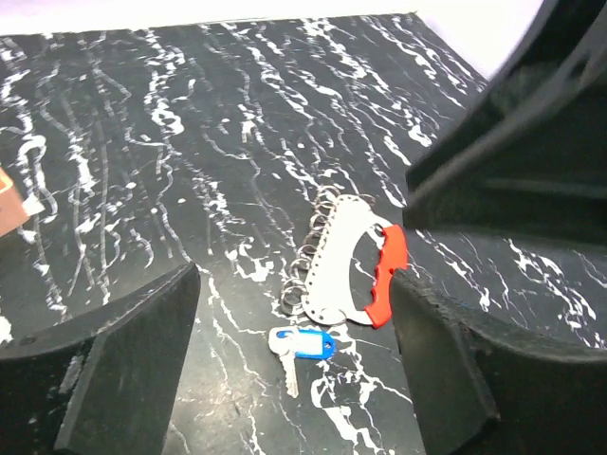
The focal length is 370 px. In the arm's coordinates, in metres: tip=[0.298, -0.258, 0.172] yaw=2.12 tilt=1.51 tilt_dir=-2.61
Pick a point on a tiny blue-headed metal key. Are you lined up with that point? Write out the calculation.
Tiny blue-headed metal key: at (302, 344)
Going straight down, the gripper lands at: (239, 378)
Gap right in the image: about 0.046 m
Gap up in the image: about 0.029 m
Image right, in the arm's axes = (cos(yaw), sin(yaw)) = (cos(2.12), sin(2.12)) = (-0.522, 0.853)
Image up, in the arm's axes = (-sin(yaw), cos(yaw)) = (-0.853, -0.522)
Move = gap right * image right + gap up * image up = 0.046 * (-0.522, 0.853) + 0.029 * (-0.853, -0.522) = (-0.049, 0.024) m
New position = tip + move = (0.298, -0.258) + (-0.049, 0.024) = (0.249, -0.234) m
Distance to move = sqrt((-0.049)^2 + 0.024^2) = 0.055 m
Lined up (within 0.02 m)? 0.055 >= 0.02, so no
